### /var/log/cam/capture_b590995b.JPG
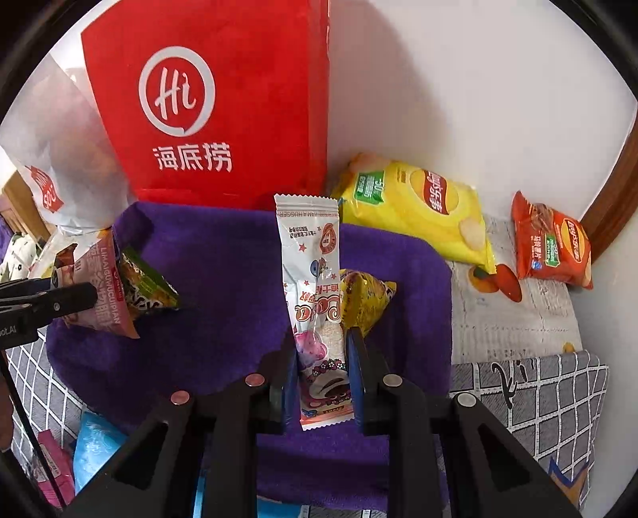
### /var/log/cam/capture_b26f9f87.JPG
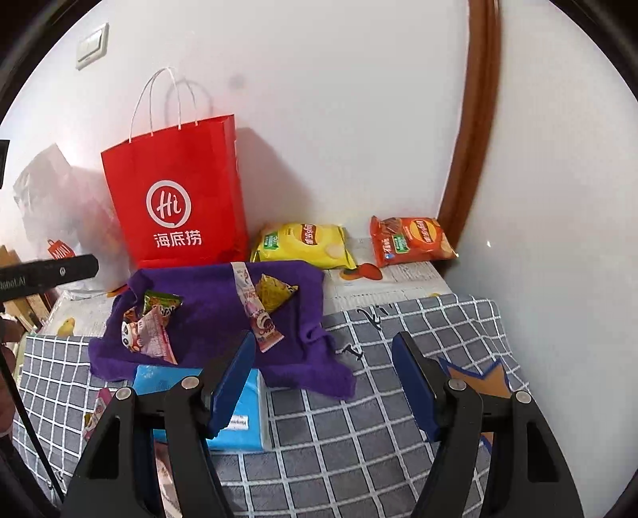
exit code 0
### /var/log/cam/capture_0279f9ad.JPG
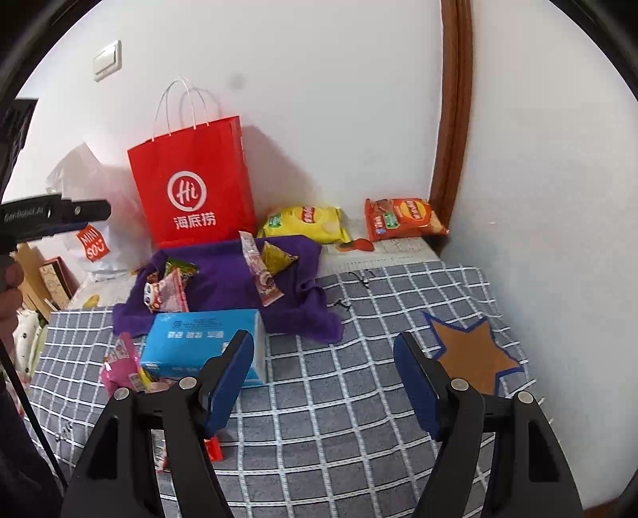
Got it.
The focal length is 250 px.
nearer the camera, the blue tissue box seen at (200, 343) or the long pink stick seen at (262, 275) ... the blue tissue box
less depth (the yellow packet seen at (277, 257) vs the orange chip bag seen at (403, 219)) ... the yellow packet
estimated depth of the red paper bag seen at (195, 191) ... 0.400 meters
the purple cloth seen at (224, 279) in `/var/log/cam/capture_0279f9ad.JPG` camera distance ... 0.422 meters
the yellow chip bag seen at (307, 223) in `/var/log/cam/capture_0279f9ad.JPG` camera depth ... 0.506 meters
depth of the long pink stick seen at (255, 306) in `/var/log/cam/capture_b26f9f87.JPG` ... 0.311 meters
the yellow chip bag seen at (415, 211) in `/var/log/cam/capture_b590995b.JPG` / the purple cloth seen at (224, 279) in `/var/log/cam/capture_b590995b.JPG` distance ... 0.185 meters
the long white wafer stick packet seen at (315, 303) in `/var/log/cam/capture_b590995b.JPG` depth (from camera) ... 0.099 meters
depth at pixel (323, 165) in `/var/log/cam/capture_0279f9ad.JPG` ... 0.519 meters
